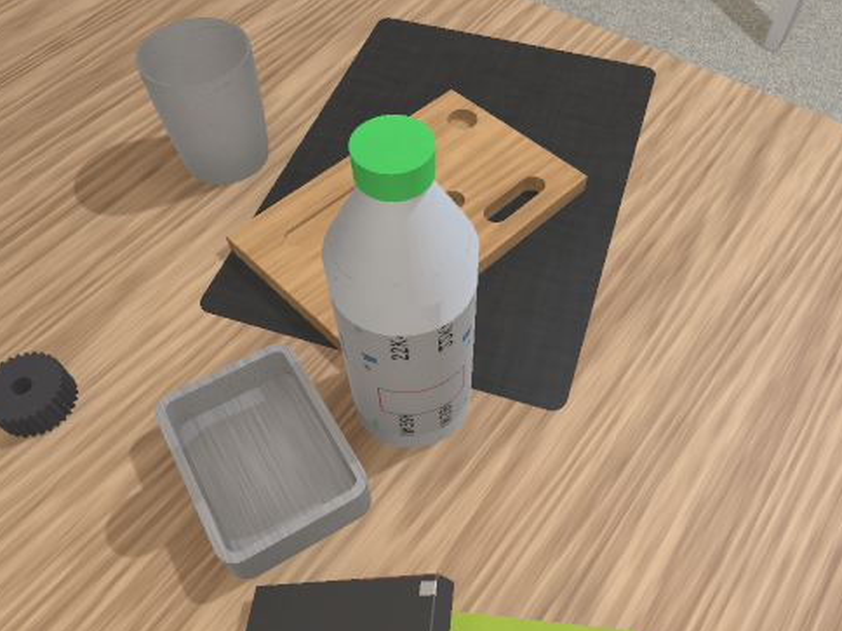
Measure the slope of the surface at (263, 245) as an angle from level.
Approx. 0°

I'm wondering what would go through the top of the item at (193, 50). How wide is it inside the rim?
Approx. 65mm

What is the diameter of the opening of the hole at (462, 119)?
Approx. 21mm

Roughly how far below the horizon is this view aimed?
Approx. 55°

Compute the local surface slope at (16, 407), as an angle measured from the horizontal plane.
Approx. 0°

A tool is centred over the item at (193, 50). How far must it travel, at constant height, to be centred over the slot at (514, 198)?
Approx. 205mm

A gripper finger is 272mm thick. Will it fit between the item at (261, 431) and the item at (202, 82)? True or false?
False

